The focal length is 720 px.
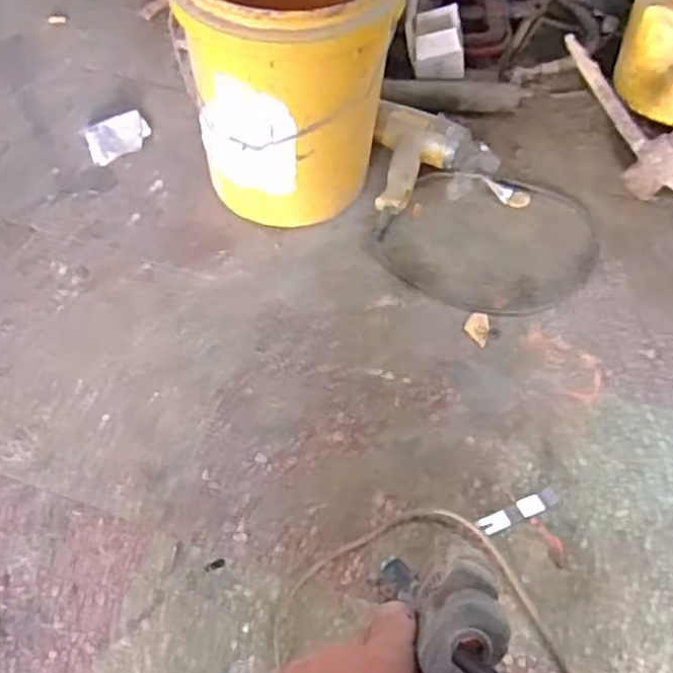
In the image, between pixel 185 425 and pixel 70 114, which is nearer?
pixel 185 425

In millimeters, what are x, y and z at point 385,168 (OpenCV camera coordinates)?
(82, -281, 1266)

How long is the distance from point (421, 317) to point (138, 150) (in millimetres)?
588

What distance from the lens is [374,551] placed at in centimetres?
87.9

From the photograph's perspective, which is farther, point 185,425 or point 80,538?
point 185,425

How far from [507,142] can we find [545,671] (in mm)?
903

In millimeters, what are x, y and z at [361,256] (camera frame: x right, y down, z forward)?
(37, -120, 1142)

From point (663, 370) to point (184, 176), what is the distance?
2.693 ft

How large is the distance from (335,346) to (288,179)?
10.39 inches

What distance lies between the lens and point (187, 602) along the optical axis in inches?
32.53

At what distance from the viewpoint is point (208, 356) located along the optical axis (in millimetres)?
1032

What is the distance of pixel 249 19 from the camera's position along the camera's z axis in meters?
0.898

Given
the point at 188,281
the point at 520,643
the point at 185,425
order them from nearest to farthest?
the point at 520,643 < the point at 185,425 < the point at 188,281

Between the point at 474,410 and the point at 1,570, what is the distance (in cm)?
65.3

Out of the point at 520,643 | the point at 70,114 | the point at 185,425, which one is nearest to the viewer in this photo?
the point at 520,643

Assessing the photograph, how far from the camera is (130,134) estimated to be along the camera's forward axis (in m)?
1.294

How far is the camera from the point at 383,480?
3.074ft

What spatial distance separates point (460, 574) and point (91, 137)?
1120mm

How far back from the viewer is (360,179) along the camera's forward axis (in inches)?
47.08

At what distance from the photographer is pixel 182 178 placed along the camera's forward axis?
1245 mm

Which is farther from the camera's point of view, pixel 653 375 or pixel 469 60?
pixel 469 60

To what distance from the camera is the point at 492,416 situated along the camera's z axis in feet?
3.279

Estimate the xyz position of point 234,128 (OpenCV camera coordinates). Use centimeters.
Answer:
(-14.7, -29.3, 105.2)
